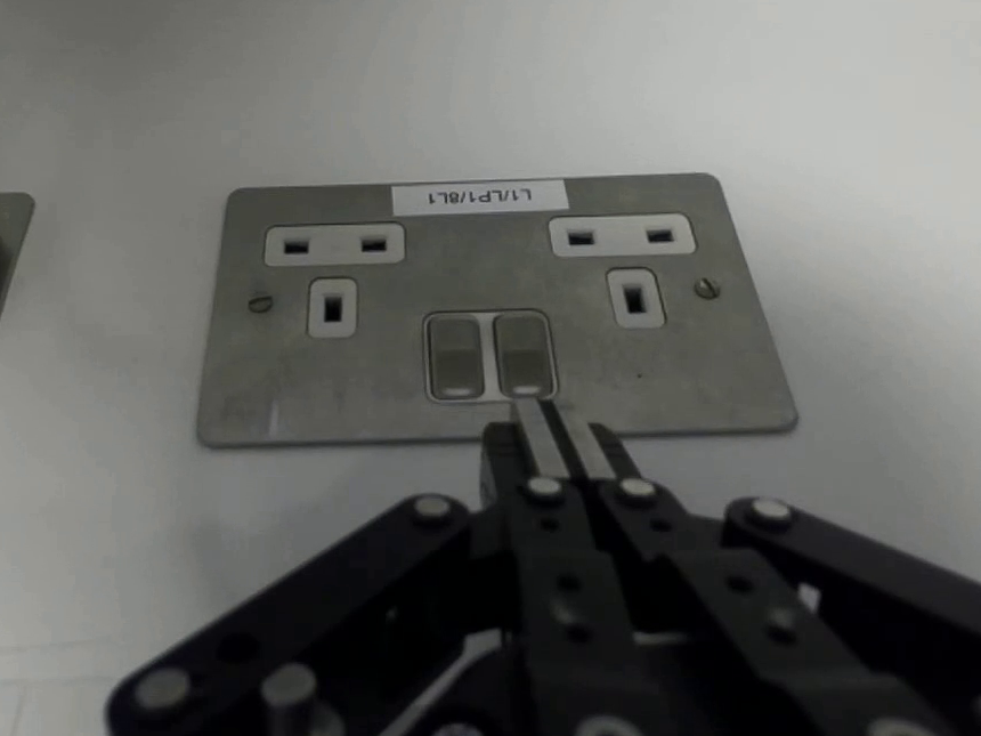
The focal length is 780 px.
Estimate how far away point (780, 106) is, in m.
0.250
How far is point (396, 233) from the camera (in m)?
0.225
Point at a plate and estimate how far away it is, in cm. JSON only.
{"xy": [495, 267], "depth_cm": 21.7}
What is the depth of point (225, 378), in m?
0.202
